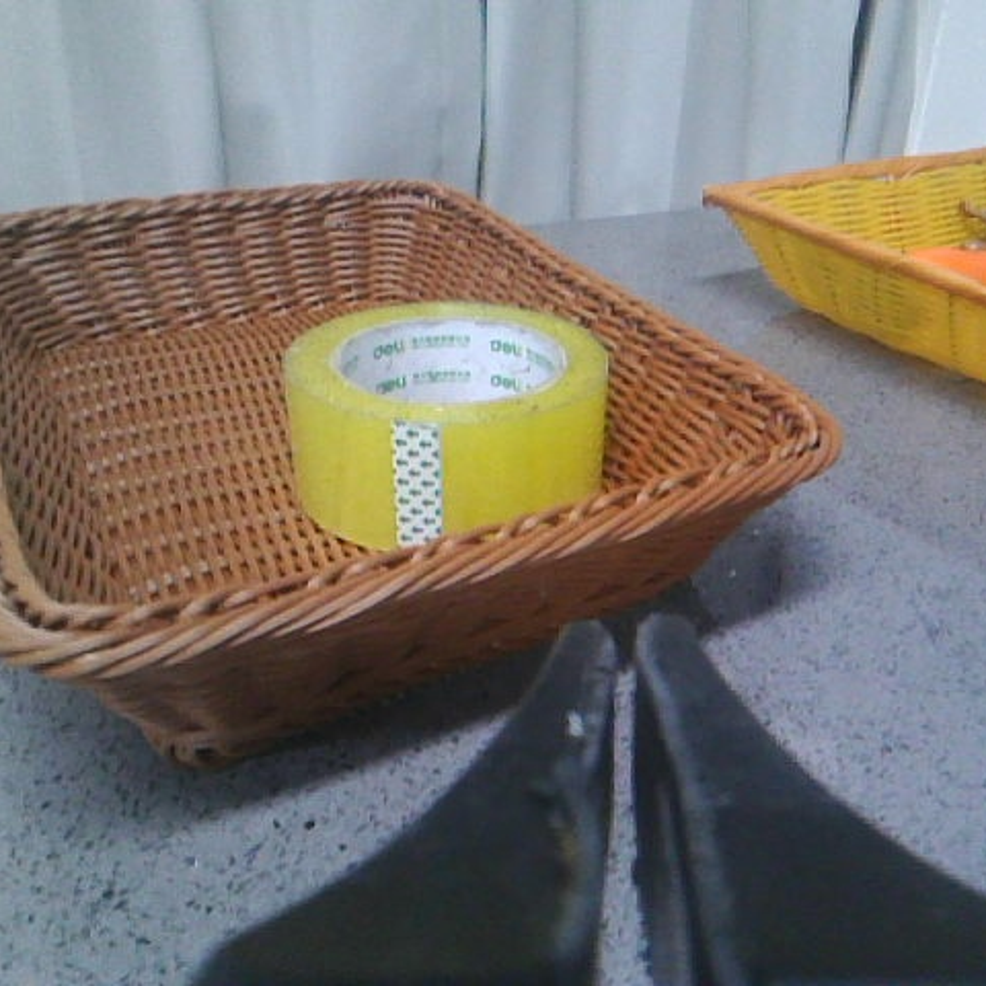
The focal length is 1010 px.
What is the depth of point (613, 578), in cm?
29.6
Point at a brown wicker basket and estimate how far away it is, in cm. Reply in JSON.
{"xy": [148, 565], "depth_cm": 32.1}
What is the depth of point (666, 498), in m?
0.272
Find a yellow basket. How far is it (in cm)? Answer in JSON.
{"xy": [832, 235], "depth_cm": 50.5}
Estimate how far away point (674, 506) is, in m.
0.270
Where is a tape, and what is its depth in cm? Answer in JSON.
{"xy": [440, 420], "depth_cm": 30.5}
